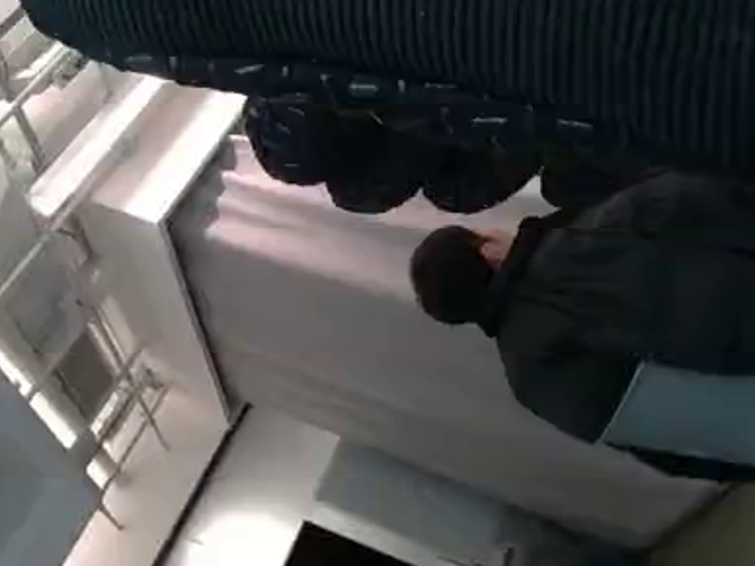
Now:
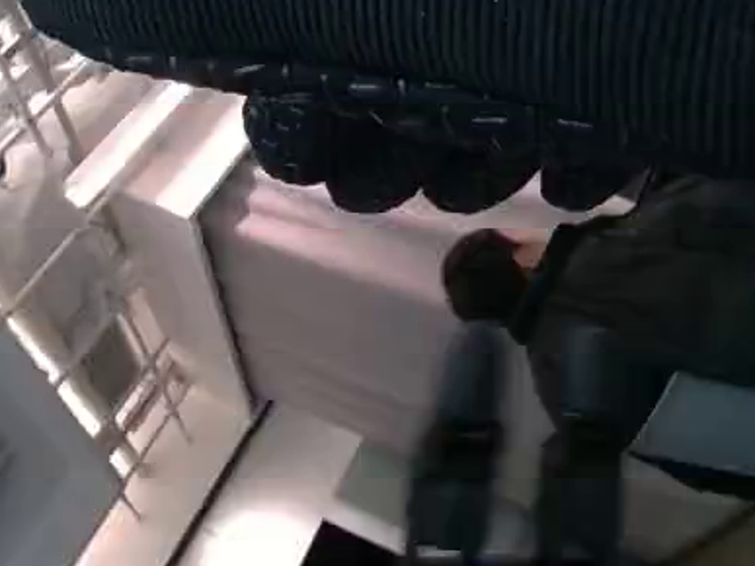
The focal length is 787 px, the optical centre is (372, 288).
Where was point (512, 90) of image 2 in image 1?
on the gripper
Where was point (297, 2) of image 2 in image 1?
on the gripper
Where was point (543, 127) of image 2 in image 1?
on the gripper
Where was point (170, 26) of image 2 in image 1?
on the gripper
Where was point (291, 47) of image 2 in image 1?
on the gripper
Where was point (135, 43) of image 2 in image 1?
on the gripper
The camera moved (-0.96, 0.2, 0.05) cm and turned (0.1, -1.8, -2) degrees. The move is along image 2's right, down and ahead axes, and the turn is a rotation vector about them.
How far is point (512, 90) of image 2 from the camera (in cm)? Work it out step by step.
Match in image 1: it moves with the camera, so can't triangulate
Depth ≈ 6.2 cm
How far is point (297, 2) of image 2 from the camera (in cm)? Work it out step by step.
Match in image 1: it moves with the camera, so can't triangulate
Depth ≈ 6.6 cm
